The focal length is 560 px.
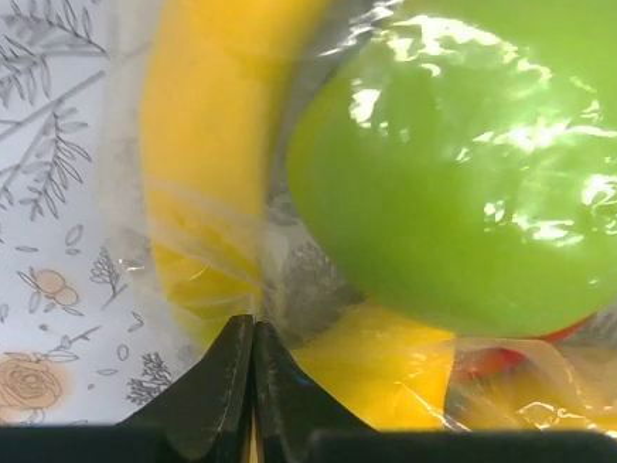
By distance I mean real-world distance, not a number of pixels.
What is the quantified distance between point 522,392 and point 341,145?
0.357 ft

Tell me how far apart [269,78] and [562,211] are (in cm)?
7.8

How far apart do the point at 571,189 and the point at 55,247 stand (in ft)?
0.49

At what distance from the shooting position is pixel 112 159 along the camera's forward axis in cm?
16.4

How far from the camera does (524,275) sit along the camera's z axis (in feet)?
0.43

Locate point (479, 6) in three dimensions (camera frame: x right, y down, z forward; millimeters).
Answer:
(35, -47, 122)

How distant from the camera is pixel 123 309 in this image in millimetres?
190

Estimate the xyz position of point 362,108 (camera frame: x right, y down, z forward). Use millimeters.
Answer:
(12, -28, 131)

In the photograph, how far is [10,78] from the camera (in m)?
0.15

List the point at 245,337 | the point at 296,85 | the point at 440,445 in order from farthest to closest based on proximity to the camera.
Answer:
the point at 296,85 → the point at 245,337 → the point at 440,445

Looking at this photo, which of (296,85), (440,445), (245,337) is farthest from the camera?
(296,85)

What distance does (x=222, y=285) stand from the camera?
162 millimetres

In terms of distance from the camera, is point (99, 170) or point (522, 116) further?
point (99, 170)

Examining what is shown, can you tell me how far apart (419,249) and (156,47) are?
0.09 m

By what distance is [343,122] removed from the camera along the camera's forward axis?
0.13m

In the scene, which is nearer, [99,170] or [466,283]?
[466,283]

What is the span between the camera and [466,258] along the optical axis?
0.432 feet

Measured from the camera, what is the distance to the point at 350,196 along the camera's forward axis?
0.449ft

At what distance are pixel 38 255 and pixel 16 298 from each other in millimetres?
22

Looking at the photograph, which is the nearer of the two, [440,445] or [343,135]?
[440,445]

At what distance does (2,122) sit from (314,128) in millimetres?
94

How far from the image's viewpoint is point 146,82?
15.3 cm

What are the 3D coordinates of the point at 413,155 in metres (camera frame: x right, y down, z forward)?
(0.023, -0.017, 0.128)
